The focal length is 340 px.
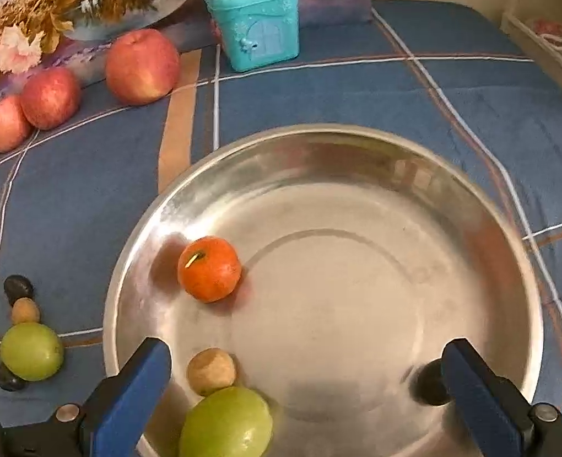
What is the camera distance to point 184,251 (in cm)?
18.2

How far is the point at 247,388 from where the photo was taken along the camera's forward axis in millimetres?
149

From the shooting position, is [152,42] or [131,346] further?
[152,42]

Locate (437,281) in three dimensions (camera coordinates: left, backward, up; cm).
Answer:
(-9.0, -17.9, -3.0)

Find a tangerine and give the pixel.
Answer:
(209, 269)

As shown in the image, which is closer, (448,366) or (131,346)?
(448,366)

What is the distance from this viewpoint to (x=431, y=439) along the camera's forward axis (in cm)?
13.4

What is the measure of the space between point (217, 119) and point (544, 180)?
264 mm

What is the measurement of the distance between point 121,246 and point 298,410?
0.510 feet

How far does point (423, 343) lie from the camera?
164mm

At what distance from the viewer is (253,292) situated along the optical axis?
0.191m

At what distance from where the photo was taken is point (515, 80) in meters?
0.272

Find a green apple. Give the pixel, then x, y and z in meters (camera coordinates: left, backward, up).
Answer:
(226, 436), at (0.025, -0.123, -0.088)

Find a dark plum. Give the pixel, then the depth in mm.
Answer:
(430, 383), 140 mm

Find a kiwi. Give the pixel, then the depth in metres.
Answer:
(210, 371), 0.152 metres

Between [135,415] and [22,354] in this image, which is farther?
[22,354]

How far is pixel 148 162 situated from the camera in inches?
9.63

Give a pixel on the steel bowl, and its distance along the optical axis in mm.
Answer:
[498, 221], 159 mm

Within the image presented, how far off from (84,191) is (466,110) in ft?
1.081

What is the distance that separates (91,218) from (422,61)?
1.092ft

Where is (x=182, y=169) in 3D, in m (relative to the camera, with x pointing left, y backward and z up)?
(0.070, -0.232, 0.042)

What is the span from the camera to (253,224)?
0.211 meters
